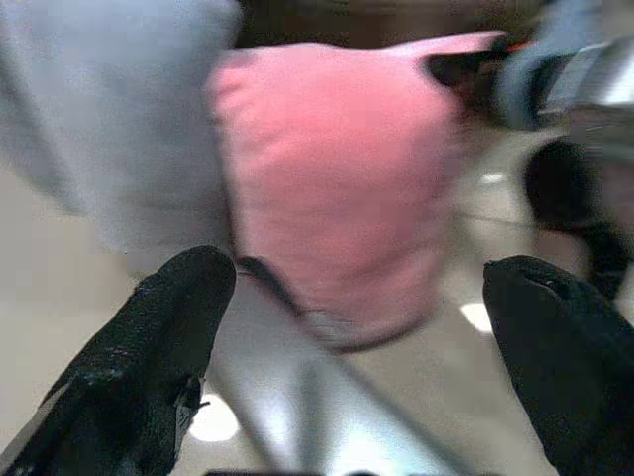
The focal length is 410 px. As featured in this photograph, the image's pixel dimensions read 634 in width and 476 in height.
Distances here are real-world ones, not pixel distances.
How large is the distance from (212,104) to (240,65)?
0.04 meters

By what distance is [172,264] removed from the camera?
8.4 cm

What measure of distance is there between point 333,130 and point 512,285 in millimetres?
280

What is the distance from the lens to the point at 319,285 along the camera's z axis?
18.28 inches

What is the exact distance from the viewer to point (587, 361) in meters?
0.07

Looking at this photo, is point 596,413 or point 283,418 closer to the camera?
point 596,413

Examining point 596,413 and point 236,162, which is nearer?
point 596,413

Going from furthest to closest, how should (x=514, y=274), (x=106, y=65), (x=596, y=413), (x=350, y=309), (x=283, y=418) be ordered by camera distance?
(x=350, y=309)
(x=106, y=65)
(x=283, y=418)
(x=514, y=274)
(x=596, y=413)

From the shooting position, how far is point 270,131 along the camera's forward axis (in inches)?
13.87

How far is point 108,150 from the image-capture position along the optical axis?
1.227ft

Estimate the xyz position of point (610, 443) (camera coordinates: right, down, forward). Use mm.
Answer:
(45, 32, 63)

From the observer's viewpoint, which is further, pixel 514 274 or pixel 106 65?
pixel 106 65

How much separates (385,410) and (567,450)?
116 mm

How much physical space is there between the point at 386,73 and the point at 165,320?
0.32m

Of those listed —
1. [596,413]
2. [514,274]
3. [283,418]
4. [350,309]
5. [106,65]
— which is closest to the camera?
[596,413]

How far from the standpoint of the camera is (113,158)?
38.0 cm

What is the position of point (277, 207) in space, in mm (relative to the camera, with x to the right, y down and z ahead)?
(-43, -30, 401)

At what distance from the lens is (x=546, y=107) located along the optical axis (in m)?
0.28

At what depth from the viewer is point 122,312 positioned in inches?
2.67

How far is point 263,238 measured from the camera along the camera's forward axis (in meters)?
0.44

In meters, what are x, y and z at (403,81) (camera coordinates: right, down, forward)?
(0.071, -0.133, 0.340)

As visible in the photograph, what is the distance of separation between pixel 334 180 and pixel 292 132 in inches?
2.29
